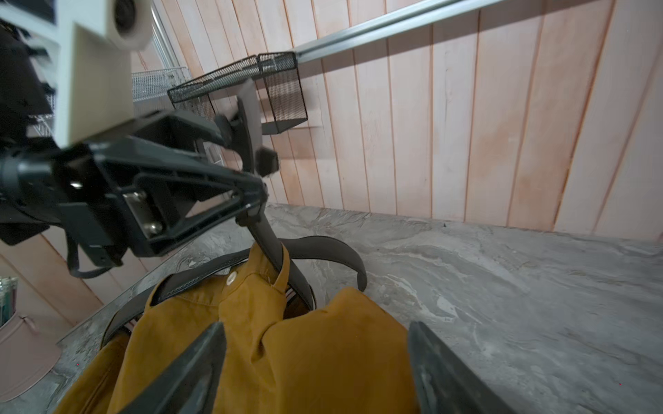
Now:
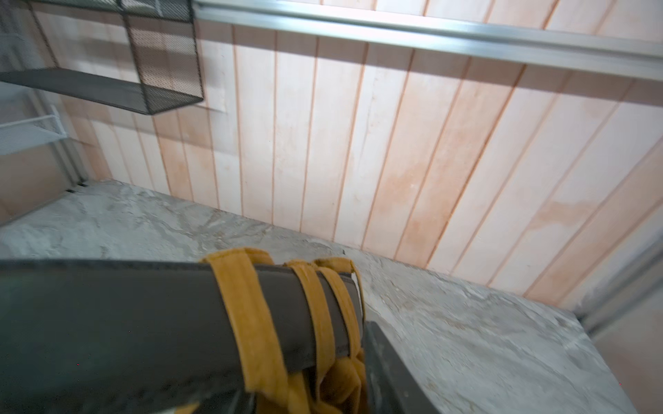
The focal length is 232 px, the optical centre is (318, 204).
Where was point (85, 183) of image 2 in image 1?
hidden
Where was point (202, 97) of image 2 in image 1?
[306, 118]
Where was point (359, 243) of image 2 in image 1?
[461, 215]
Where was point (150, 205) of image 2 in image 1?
[276, 212]
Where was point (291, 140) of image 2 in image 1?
[377, 132]
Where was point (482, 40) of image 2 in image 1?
out of view
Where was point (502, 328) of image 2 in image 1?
out of view
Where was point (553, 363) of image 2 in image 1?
out of view
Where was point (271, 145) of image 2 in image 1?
[360, 141]
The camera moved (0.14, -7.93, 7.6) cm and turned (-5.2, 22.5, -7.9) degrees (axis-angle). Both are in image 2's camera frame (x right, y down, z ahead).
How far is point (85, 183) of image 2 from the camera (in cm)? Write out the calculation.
In image 1: hidden, so can't triangulate
Estimated depth ~ 63.2 cm
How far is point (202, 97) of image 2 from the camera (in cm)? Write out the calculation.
In image 1: (306, 118)
Lens distortion: small, but non-square pixels can throw off triangulation
Estimated depth ~ 39.0 cm
